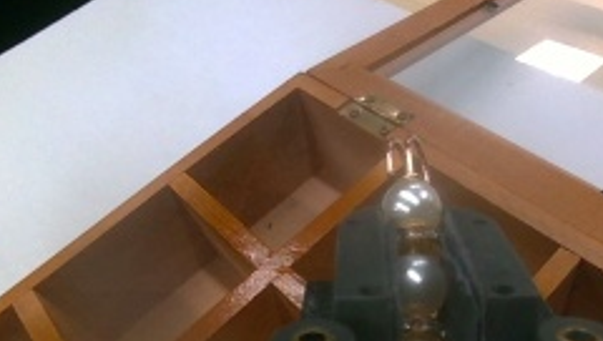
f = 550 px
### Need the closer of the spot at (74, 249) and the spot at (189, 297) to the camera. Use a full sentence.
Of the spot at (74, 249) and the spot at (189, 297), the shallower in depth is the spot at (74, 249).

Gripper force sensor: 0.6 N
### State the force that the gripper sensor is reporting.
0.6 N

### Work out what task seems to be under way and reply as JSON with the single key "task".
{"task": "placing or picking up a small item held at the gripper tips, over an open compartment box"}

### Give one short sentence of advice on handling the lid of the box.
Hold the lid by its wooden frame and close it gently, keeping pressure off the clear pane.

### Is the hinge near (373, 111) further away from the camera than the spot at (420, 244)?
Yep

### Which lies at the greater depth: the spot at (265, 38) or the spot at (358, 86)? Use a full sentence.
Of the spot at (265, 38) and the spot at (358, 86), the more distant from the viewpoint is the spot at (265, 38).

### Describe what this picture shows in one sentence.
A dark gripper with round, clear, shiny parts between its jaws and thin copper-coloured loops at its tip reaches over an open wooden box divided into compartments, with its glass-paned lid hinged back on a pale surface.

